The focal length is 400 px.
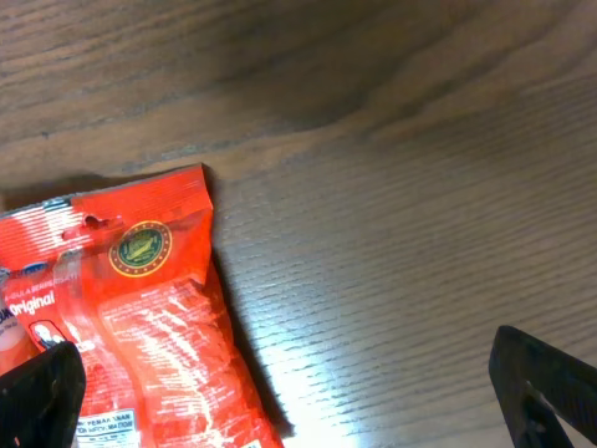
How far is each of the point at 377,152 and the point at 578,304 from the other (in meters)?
0.132

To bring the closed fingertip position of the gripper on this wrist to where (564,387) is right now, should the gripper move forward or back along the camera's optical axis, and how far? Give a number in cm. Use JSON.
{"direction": "back", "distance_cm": 2.1}

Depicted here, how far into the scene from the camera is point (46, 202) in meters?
0.180

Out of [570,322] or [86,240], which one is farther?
[570,322]

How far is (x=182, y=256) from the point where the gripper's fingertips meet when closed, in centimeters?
9.6

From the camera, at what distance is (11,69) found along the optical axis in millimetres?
191

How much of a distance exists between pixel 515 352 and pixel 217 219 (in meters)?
0.147

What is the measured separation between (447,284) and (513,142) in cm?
7.8

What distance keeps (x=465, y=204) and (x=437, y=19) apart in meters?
0.092

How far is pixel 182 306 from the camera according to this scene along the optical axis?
6.83 inches

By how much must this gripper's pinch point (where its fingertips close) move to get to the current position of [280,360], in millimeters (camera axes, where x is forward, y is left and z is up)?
(118, 4, -37)

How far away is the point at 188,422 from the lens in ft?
0.591

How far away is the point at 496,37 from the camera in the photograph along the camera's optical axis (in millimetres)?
200

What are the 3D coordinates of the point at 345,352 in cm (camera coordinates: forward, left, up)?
(21.4, -2.4, -6.8)

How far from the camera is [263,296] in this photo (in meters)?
0.208

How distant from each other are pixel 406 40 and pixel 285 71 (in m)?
0.060

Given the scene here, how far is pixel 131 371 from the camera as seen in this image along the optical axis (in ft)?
0.586

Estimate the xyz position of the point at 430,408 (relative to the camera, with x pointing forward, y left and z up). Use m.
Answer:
(0.219, -0.071, -0.099)

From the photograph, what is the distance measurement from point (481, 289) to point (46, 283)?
0.691 feet

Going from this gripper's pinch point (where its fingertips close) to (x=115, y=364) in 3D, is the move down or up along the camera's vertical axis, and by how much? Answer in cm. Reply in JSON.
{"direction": "down", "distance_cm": 3.0}

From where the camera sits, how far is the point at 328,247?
207mm

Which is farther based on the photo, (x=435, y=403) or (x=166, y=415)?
(x=435, y=403)

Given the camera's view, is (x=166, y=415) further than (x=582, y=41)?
No

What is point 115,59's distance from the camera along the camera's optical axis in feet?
0.632

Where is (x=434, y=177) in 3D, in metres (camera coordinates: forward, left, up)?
(0.206, -0.068, 0.023)
